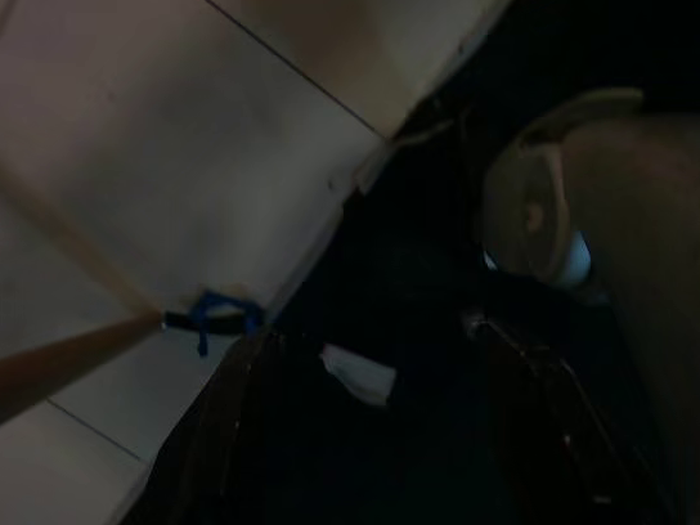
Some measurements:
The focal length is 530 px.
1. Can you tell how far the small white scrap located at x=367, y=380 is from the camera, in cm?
~56.1 centimetres
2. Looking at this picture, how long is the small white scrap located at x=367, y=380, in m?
~0.076 metres
